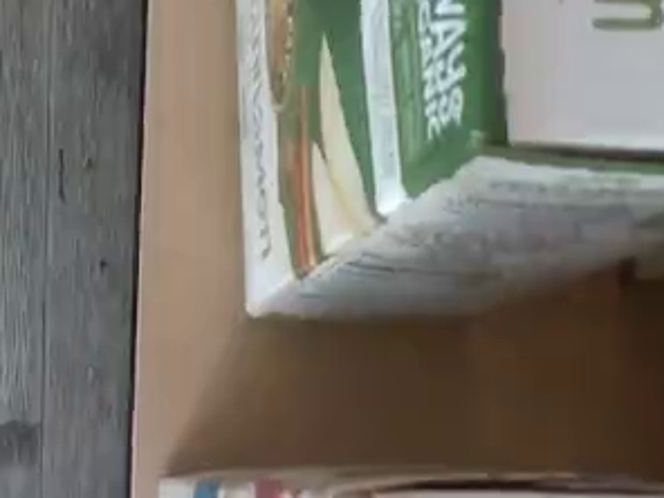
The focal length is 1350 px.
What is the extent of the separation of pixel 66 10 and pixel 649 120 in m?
0.32

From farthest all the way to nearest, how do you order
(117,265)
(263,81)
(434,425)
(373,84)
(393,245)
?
(117,265)
(434,425)
(263,81)
(393,245)
(373,84)

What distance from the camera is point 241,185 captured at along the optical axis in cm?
37.6

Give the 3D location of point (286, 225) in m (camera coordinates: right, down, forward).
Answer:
(-0.010, -0.005, 0.300)

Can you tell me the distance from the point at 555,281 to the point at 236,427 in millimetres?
108

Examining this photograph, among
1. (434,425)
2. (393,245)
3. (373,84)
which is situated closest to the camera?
(373,84)

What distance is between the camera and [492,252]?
0.25 m

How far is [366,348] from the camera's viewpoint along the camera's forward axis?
37.4 cm

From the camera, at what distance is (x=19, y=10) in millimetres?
457

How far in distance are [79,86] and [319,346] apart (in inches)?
5.66

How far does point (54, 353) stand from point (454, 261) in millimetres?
214

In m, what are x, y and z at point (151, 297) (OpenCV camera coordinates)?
(-0.050, 0.013, 0.369)

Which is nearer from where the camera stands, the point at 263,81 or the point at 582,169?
the point at 582,169

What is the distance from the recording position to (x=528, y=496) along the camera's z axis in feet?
0.56

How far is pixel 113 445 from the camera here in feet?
1.43

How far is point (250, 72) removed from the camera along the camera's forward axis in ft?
1.14

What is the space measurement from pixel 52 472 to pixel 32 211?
0.09 meters

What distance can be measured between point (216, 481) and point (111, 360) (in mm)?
181

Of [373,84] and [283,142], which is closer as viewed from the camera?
[373,84]

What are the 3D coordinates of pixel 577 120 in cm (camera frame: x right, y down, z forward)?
(3.2, -1.7, 17.9)

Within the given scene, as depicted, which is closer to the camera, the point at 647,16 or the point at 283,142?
the point at 647,16

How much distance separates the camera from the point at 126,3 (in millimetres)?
464

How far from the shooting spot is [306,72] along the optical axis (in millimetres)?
271
